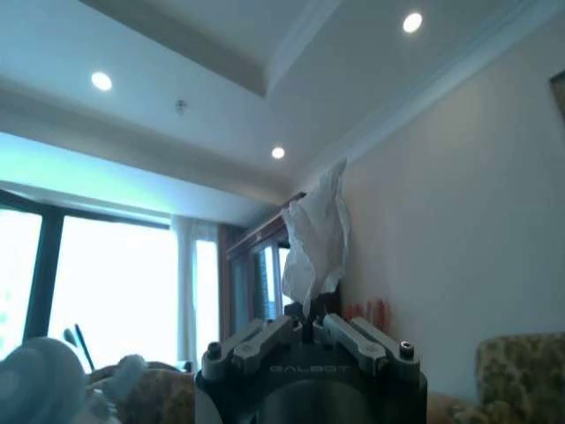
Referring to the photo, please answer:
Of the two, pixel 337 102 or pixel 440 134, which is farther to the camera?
pixel 337 102

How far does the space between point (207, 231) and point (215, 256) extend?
0.939 feet

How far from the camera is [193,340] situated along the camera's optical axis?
3.518m

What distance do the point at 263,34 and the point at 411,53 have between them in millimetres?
1084

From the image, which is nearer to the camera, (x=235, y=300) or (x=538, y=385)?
(x=538, y=385)

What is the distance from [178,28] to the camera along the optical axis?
6.084 feet

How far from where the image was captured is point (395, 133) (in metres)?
2.474

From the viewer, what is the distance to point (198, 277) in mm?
3780

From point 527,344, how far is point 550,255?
0.447 meters

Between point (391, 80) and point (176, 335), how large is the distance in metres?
3.117

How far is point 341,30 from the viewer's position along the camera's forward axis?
1873mm

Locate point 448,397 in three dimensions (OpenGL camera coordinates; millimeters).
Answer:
(970, -813, -1710)

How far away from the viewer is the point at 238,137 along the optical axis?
8.820 ft

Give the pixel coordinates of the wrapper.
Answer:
(317, 237)

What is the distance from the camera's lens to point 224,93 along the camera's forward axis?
219.2 centimetres

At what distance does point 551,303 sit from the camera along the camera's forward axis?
1.550 metres

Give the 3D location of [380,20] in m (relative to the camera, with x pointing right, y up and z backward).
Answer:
(0.611, 0.954, -1.848)

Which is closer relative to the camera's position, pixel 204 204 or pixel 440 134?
pixel 440 134
